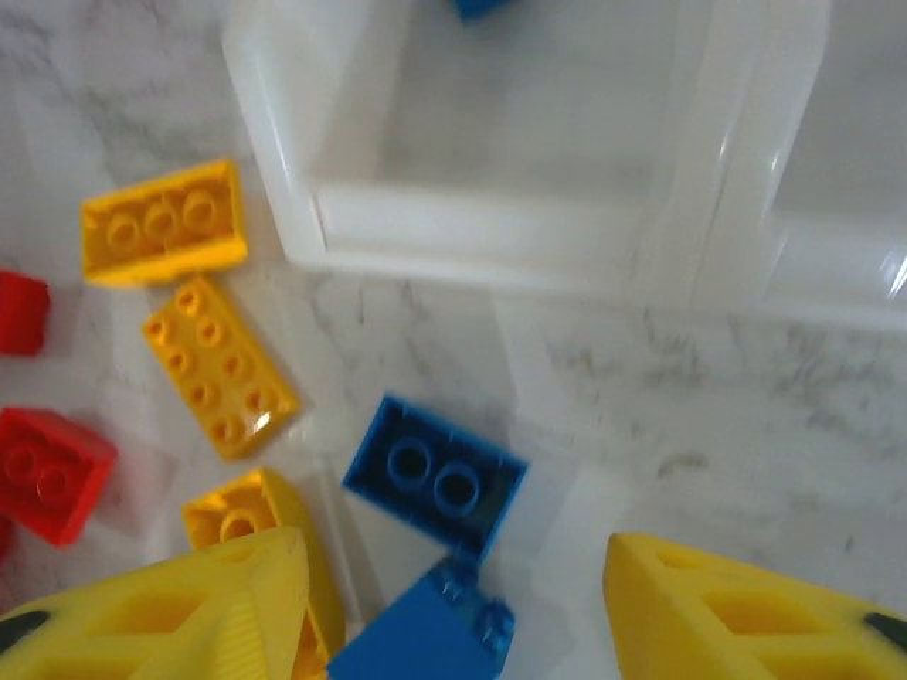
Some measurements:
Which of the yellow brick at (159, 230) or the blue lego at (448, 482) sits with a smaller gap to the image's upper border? the yellow brick
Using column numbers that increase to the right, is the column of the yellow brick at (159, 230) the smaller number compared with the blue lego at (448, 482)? yes
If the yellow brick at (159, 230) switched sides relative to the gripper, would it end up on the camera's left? no
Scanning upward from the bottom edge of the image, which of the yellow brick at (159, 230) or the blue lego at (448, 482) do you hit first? the blue lego
